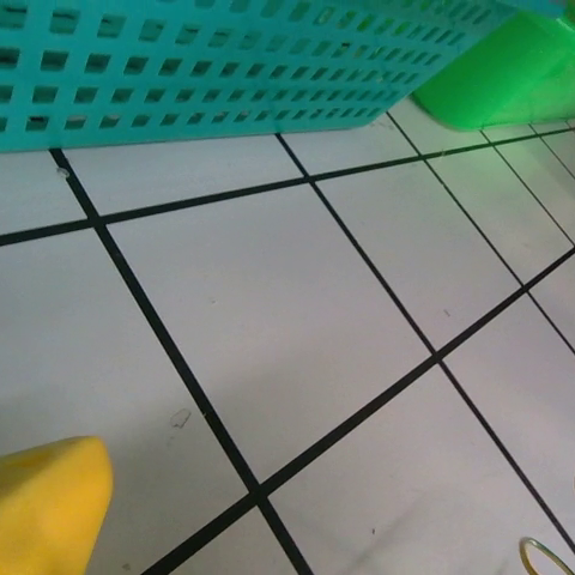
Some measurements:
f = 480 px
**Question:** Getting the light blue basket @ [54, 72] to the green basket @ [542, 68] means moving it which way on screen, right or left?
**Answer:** right

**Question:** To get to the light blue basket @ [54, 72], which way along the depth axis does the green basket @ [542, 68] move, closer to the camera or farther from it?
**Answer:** closer

